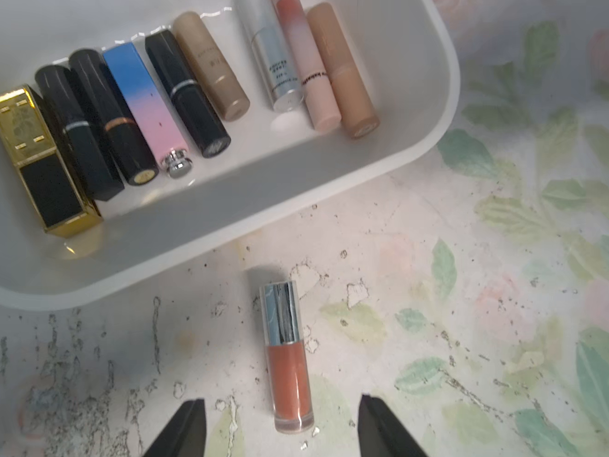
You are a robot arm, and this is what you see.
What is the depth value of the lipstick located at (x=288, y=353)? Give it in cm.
I'd say 17.1 cm.
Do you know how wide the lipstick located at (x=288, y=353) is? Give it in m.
About 0.021 m across.
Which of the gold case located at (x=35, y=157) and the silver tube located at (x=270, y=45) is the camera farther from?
The silver tube is farther.
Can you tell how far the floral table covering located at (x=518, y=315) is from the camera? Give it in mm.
Roughly 211 mm from the viewpoint.
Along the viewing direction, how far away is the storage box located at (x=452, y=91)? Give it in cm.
About 15.7 cm from the camera.
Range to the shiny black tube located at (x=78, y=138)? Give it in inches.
Somewhere near 6.8 in.
